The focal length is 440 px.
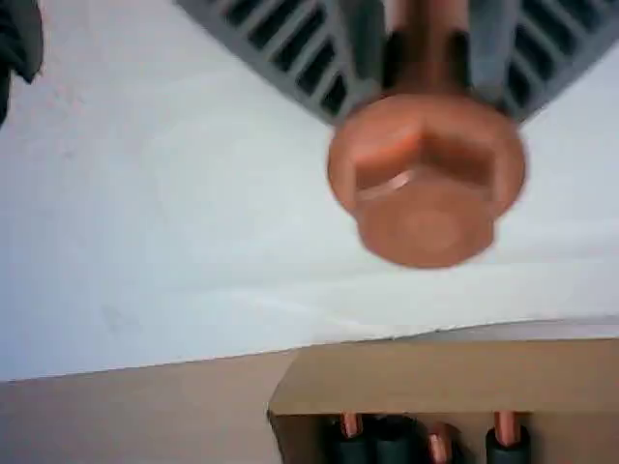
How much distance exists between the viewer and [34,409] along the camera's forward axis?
237 mm

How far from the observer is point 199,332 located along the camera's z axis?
0.257 metres

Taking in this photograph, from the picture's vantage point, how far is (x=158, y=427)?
0.250m

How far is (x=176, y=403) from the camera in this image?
25.6 centimetres

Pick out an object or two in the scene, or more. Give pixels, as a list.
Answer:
- single copper bolt (426, 179)
